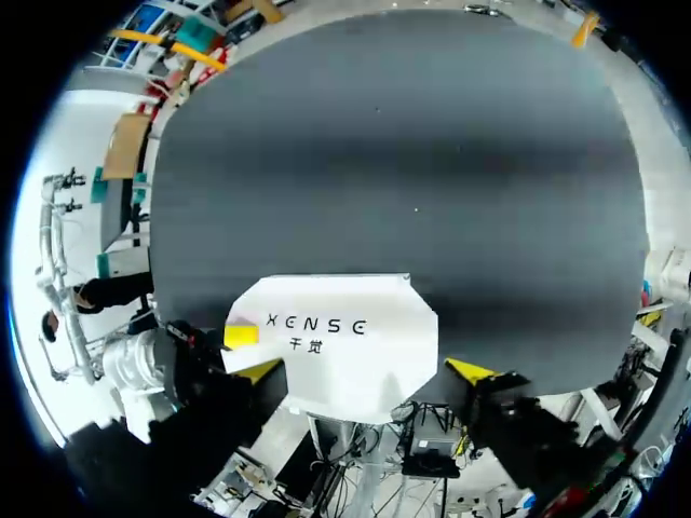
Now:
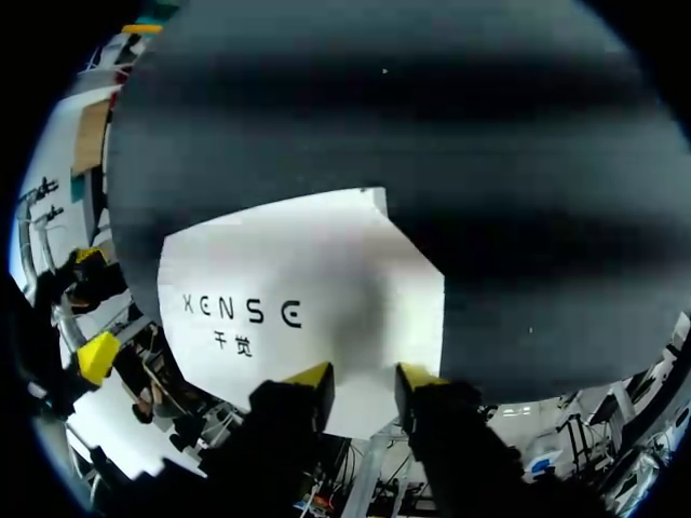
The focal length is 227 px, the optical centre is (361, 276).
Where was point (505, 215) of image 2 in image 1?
[468, 288]
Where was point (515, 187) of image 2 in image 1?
[474, 274]
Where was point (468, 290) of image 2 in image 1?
[448, 326]
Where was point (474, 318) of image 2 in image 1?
[452, 342]
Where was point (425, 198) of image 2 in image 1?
[429, 280]
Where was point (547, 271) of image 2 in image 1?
[493, 316]
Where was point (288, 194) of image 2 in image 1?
[356, 270]
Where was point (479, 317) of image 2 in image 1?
[455, 341]
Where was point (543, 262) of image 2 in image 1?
[490, 311]
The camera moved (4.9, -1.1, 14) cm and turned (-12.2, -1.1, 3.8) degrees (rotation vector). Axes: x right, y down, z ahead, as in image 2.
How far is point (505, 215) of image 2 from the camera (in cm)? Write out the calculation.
In image 1: (468, 288)
Lens distortion: too large to triangulate
Depth by eye ≈ 11.4 cm
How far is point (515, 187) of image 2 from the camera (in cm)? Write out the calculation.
In image 1: (474, 274)
Lens distortion: too large to triangulate
Depth by eye ≈ 10.5 cm
